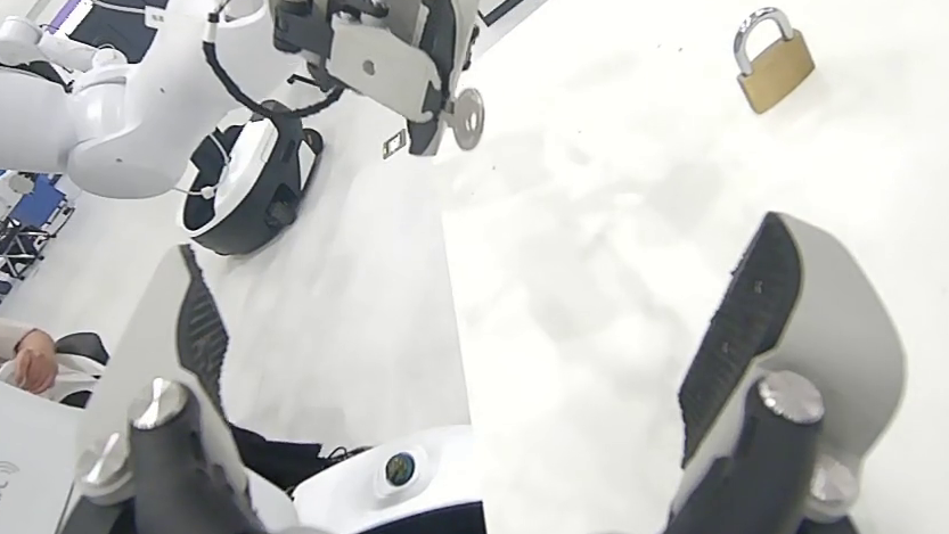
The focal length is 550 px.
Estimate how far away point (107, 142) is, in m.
0.478
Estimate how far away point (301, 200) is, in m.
2.147
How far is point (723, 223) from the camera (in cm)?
31.5
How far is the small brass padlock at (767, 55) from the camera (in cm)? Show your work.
True size: about 4.1 cm
Edges: (739, 80), (796, 31)
Size in pixels = sqrt((796 - 739)^2 + (80 - 31)^2) = 75 px
Depth = focal length * true size / size in pixels = 550 * 4.1 / 75 = 30.1 cm
